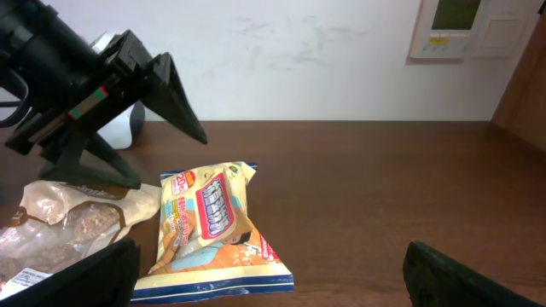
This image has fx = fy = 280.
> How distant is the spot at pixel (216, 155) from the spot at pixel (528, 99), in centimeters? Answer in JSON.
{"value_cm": 67.4}
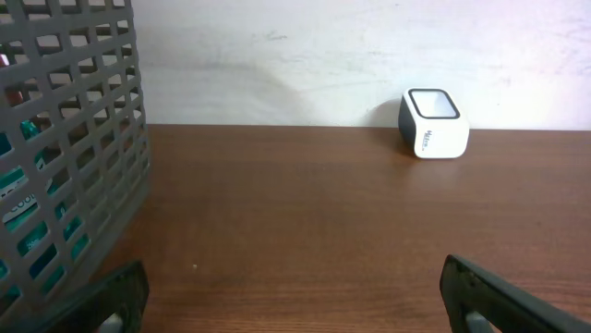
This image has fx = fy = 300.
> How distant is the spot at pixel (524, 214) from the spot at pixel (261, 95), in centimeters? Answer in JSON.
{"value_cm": 47.8}
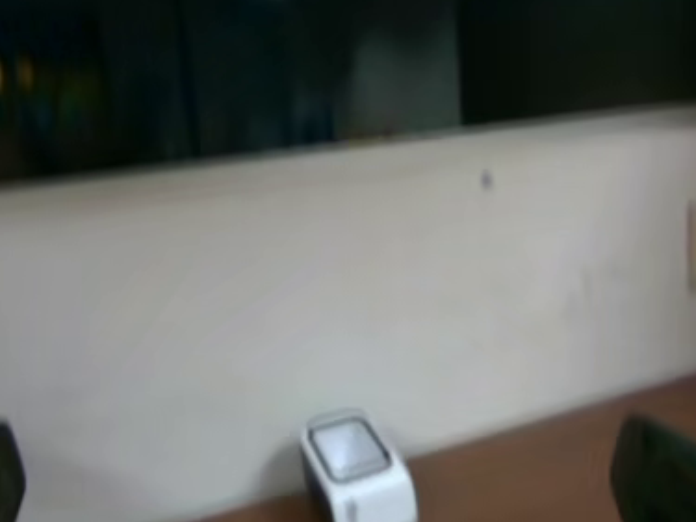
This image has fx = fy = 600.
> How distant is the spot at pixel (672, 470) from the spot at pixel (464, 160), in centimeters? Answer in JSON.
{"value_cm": 69.3}
